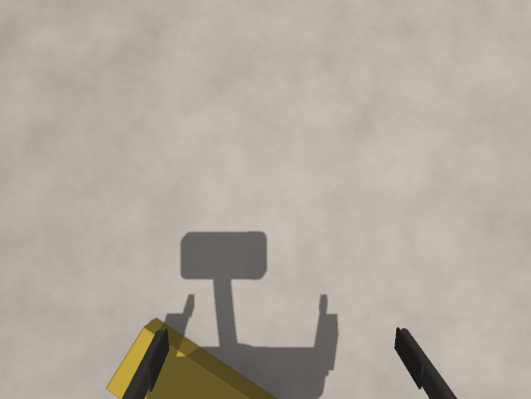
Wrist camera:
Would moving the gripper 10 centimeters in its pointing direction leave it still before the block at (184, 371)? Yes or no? No.
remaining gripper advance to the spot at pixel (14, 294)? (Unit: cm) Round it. Roughly 13 centimeters ahead of the tips.
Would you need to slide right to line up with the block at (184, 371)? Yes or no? No.
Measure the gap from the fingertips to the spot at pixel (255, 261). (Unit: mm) 130 millimeters away.
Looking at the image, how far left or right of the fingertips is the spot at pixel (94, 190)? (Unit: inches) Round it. From here, 6 inches to the left.
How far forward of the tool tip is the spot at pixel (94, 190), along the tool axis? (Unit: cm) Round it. Approx. 16 centimeters.
